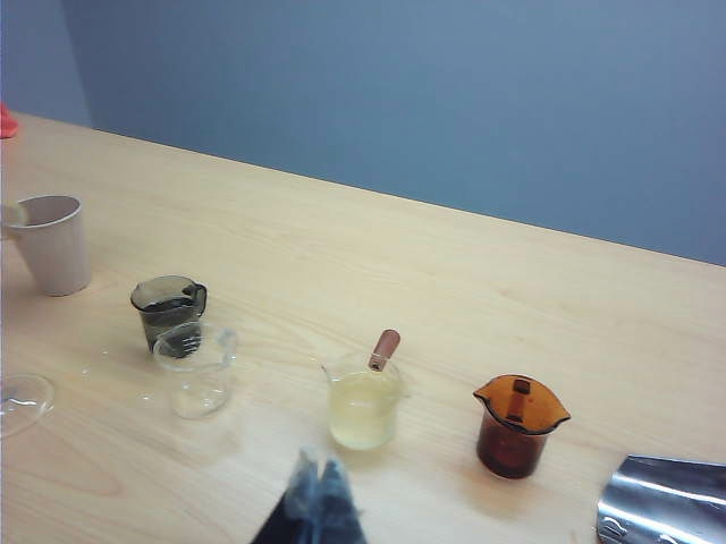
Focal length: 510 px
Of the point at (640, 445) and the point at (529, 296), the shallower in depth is the point at (640, 445).
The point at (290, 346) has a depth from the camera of 0.527 metres.
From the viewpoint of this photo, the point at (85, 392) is 0.462 metres away.
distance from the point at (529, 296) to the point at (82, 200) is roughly 0.645 metres
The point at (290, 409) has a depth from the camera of 0.458 metres.
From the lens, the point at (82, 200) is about 0.763 metres away.
